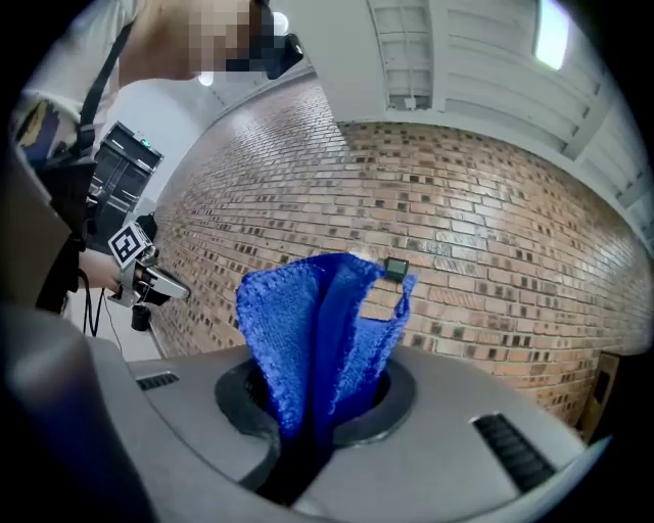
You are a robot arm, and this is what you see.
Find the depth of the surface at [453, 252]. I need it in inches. roughly 20.6 in
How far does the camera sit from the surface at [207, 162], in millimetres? roughly 1787 mm
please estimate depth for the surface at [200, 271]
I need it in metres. roughly 1.009 m
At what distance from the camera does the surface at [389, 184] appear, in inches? roughly 27.8 in
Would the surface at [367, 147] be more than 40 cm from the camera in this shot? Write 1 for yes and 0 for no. 1
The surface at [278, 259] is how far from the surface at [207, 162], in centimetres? roughly 237.3 cm
